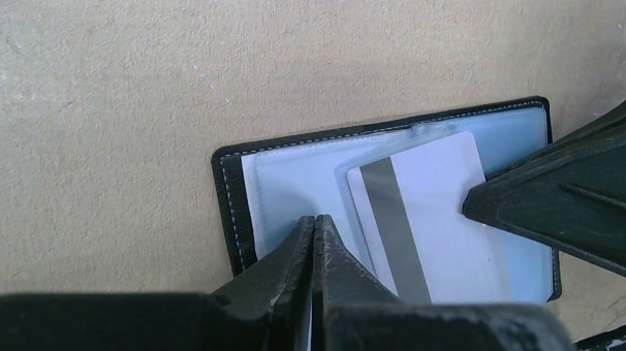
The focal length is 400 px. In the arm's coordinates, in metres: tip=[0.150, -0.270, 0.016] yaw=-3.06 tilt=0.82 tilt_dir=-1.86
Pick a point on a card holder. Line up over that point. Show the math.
Card holder: pixel (274, 182)
Where the gripper would land: (306, 219)
Gap right in the picture ≈ -0.013 m
Gap up in the picture ≈ 0.015 m
Picture right, in the arm's axes = (cos(yaw), sin(yaw)) = (cos(-3.06), sin(-3.06)) = (-0.997, -0.082)
Picture up, in the arm's axes = (-sin(yaw), cos(yaw)) = (0.082, -0.997)
Move = gap right × picture right + gap up × picture up = -0.013 × (-0.997, -0.082) + 0.015 × (0.082, -0.997) = (0.014, -0.014) m
Goal = tip + move = (0.150, -0.270) + (0.014, -0.014) = (0.164, -0.284) m
Length of the move = √(0.014² + (-0.014)²) = 0.01980 m
Lined up before the move (within 0.02 m)? 0.01980 < 0.02, so yes
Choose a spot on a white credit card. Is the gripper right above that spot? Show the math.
White credit card: pixel (435, 256)
Where the gripper would land: (306, 219)
Gap right in the picture ≈ 0.058 m
Gap up in the picture ≈ -0.022 m
Picture right, in the arm's axes = (cos(yaw), sin(yaw)) = (cos(-3.06), sin(-3.06)) = (-0.997, -0.082)
Picture up, in the arm's axes = (-sin(yaw), cos(yaw)) = (0.082, -0.997)
Move = gap right × picture right + gap up × picture up = 0.058 × (-0.997, -0.082) + (-0.022) × (0.082, -0.997) = (-0.060, 0.017) m
Goal = tip + move = (0.150, -0.270) + (-0.060, 0.017) = (0.090, -0.253) m
Length of the move = √((-0.060)² + 0.017²) = 0.062 m
Lined up (within 0.02 m)? 0.062 ≥ 0.02, so no
